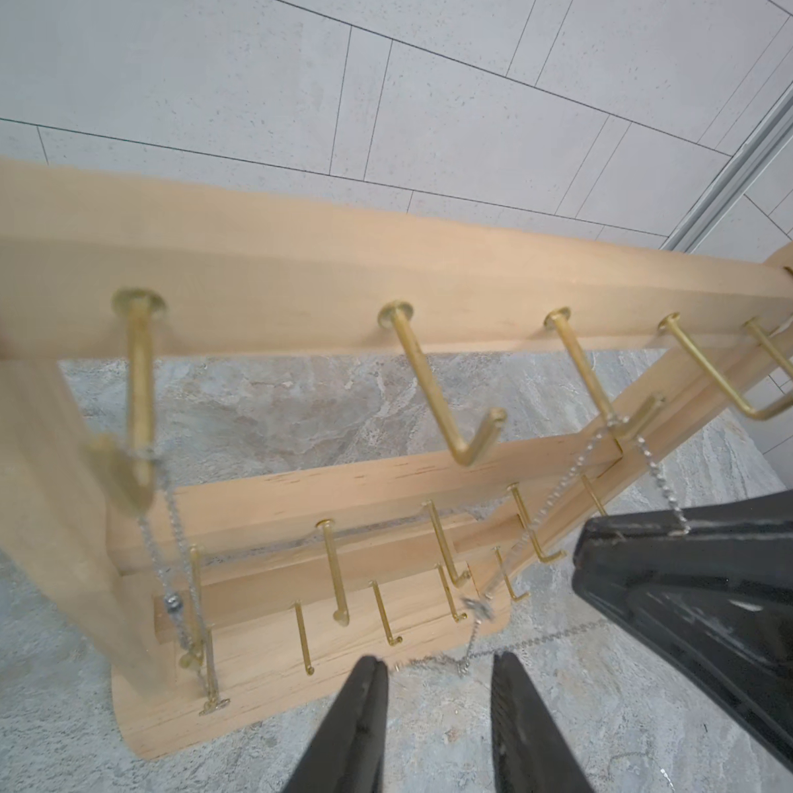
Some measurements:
Starting from the current fingertip position, how should the arm move in the gripper frame to reach the brass hook at pixel (394, 315), in cm? Format: JSON Positive means right and down and forward.
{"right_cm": -1, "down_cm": -7, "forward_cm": 2}

